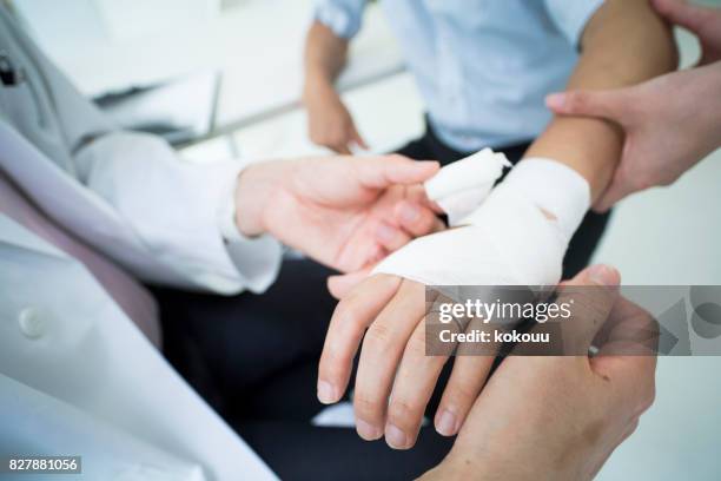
Guess how far the spot at x=523, y=216 is from the lens. Give it in cm.
~31.5 centimetres
How much further from the camera does the spot at x=164, y=390 appear to be than the spot at x=628, y=341 (cm)?
~7.2 centimetres
What is the distance between the camera and the white gauze bandage at x=501, y=230 (cm)?
~30.7 centimetres
For this image, determine the depth of the spot at x=463, y=329. Give it in cm.
~27.9 centimetres
Measure how far the white gauze bandage at x=501, y=230 and the spot at x=463, y=329 are from each other. Give it in cm.
~6.9 centimetres
